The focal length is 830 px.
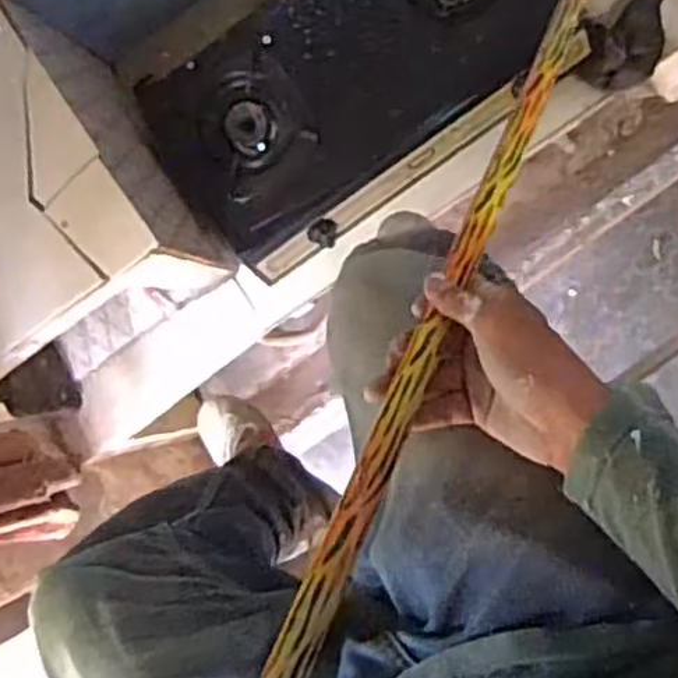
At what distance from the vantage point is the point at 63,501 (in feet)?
4.18

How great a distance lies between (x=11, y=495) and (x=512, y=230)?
48.27 inches

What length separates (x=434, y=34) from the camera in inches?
54.36

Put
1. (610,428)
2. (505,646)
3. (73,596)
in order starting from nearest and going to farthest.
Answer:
1. (610,428)
2. (505,646)
3. (73,596)

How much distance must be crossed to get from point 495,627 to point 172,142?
1145 millimetres

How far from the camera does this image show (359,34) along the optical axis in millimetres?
1376

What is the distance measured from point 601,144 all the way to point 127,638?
165.2 centimetres

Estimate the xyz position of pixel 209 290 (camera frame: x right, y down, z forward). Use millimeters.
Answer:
(-227, -86, 1541)

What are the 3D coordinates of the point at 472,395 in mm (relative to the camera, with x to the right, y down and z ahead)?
(84, 35, 511)

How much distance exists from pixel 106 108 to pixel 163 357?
1.527 feet

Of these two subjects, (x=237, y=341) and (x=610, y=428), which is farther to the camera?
(x=237, y=341)

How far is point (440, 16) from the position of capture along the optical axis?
1.37 meters

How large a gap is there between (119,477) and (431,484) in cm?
128.0

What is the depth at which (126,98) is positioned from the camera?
5.122 ft

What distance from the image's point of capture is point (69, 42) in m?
1.41

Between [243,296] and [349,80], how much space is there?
434 millimetres

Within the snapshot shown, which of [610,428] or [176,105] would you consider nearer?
[610,428]

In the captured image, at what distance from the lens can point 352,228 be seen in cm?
143.1

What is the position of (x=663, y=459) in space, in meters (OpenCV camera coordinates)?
(0.170, 0.063, 0.420)

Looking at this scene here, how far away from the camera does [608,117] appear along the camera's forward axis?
1.89 m

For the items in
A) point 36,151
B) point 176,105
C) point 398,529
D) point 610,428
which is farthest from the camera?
point 176,105

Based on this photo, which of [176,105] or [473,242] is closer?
[473,242]

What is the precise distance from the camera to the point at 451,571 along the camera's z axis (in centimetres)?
50.3
